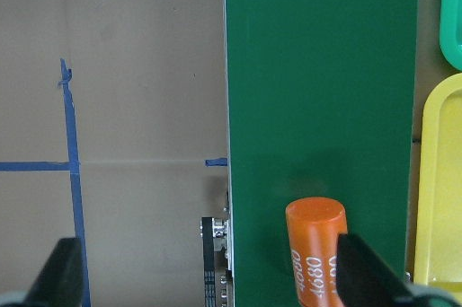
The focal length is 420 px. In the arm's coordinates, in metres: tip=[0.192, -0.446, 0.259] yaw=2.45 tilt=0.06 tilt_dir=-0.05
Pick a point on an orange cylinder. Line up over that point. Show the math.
Orange cylinder: at (315, 218)
Going straight down, the gripper lands at: (201, 119)
Gap right in the picture ≈ 0.080 m
Gap up in the picture ≈ -0.051 m
Picture right, in the arm's axes = (cos(yaw), sin(yaw)) = (cos(2.45), sin(2.45)) = (-0.770, 0.638)
Picture up, in the arm's axes = (-sin(yaw), cos(yaw)) = (-0.638, -0.770)
Move = gap right × picture right + gap up × picture up = 0.080 × (-0.770, 0.638) + (-0.051) × (-0.638, -0.770) = (-0.029, 0.090) m
Target = tip + move = (0.192, -0.446) + (-0.029, 0.090) = (0.163, -0.356) m
Length of the move = √((-0.029)² + 0.090²) = 0.095 m
Lined up to begin with (within 0.02 m)? 0.095 ≥ 0.02, so no
